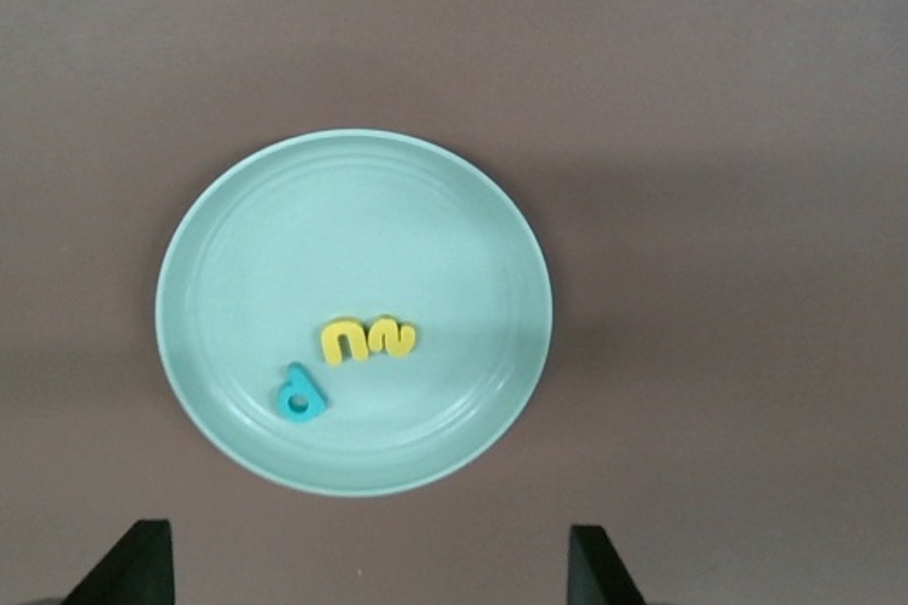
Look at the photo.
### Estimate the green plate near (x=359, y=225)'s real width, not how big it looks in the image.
19.7 cm

